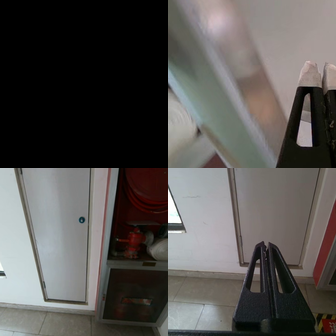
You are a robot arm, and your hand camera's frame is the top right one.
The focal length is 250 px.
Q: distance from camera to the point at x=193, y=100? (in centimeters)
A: 73 cm
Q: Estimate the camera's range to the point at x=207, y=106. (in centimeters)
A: 75 cm
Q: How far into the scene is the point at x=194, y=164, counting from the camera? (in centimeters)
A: 78 cm
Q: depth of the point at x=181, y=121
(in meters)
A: 0.77 m
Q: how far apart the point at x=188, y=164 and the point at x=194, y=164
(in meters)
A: 0.02 m
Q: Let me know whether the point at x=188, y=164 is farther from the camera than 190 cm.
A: No
